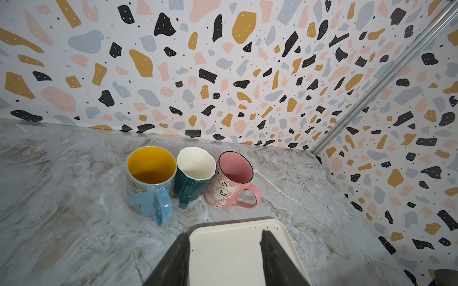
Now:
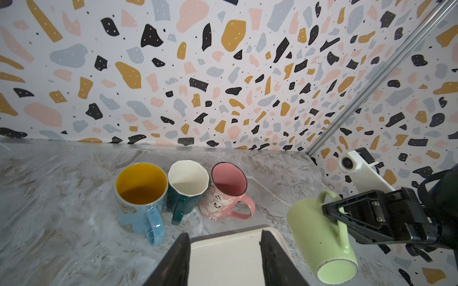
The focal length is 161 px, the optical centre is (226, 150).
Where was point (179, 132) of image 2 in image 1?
[186, 123]
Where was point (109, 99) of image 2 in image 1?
[121, 87]
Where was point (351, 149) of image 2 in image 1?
[357, 148]
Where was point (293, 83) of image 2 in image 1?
[301, 78]
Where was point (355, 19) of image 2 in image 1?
[365, 15]
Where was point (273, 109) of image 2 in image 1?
[279, 105]
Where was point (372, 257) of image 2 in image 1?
[377, 255]
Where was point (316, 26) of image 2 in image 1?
[326, 21]
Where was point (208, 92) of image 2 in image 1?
[216, 84]
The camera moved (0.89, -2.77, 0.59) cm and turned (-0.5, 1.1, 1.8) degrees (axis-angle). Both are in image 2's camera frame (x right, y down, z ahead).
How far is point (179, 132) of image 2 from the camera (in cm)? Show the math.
In image 1: (186, 123)
Lens distortion: small
Corrected for the turn = (186, 123) rotated by (0.5, -1.1, -1.8) degrees = (182, 123)
Shift in y = 123 - 132 = -9 px, too small to triangulate
Depth by eye ~ 52.0 cm
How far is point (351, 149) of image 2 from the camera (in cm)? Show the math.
In image 1: (357, 148)
Lens distortion: small
Corrected for the turn = (357, 148) rotated by (0.5, -1.1, -1.8) degrees = (352, 143)
Shift in y = 143 - 149 = -6 px, too small to triangulate
Depth by eye ~ 72.3 cm
